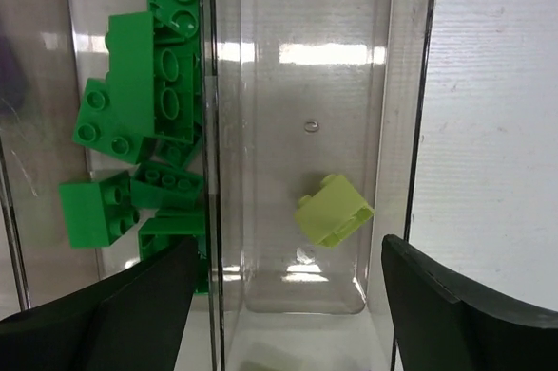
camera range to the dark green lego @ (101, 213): 17.3 cm
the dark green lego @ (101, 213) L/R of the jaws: left
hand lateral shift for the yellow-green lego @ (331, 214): right: 2.0 cm
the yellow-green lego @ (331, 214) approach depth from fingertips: 3.1 cm
